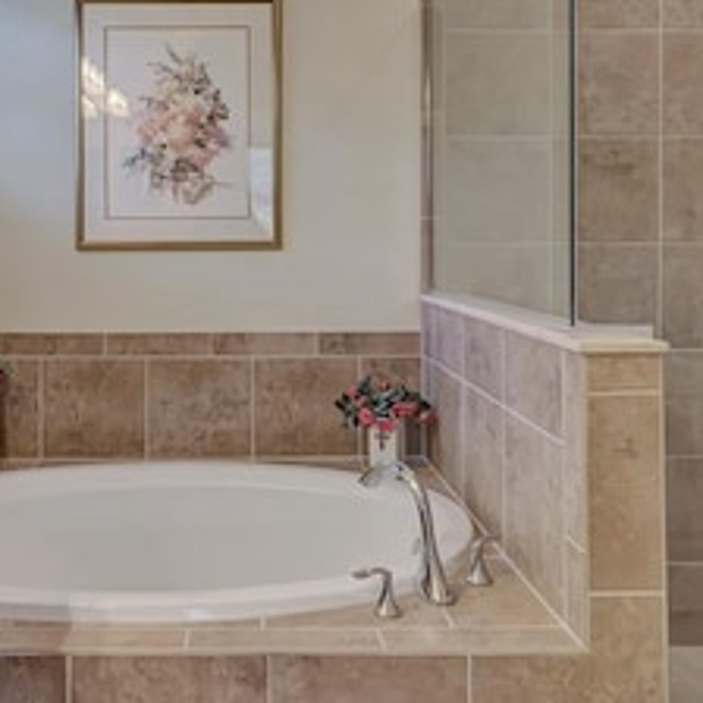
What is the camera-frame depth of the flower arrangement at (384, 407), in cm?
241.2
